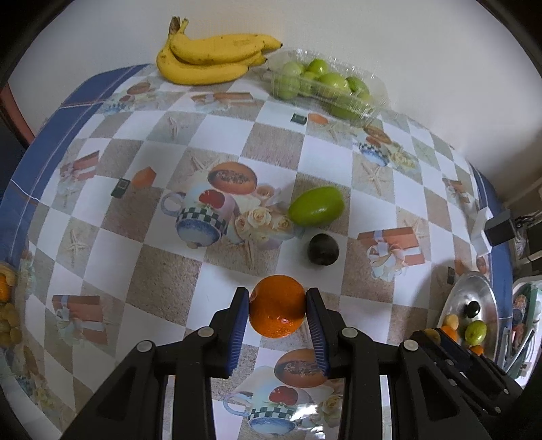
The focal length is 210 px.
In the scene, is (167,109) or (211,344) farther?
(167,109)

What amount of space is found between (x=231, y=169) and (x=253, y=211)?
0.179 feet

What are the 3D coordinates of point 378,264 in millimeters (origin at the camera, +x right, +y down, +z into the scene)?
(111, 29, 203)

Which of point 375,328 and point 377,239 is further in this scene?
point 377,239

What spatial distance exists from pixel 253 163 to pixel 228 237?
0.290 feet

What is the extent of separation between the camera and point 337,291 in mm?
188

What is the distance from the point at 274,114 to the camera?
9.76 inches

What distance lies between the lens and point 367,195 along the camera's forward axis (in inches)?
8.97

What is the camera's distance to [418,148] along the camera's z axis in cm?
28.6

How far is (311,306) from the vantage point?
97 millimetres

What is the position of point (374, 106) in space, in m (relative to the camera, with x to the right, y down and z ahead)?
(0.143, -0.188, 0.229)

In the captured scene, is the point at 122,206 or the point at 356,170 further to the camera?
the point at 356,170

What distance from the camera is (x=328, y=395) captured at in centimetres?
15.3

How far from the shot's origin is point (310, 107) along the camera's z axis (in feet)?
0.88

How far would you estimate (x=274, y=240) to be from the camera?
0.20 metres

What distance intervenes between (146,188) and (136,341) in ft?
0.52

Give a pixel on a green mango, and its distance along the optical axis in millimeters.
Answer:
(316,206), 178 millimeters

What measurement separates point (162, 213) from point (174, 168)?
0.06m
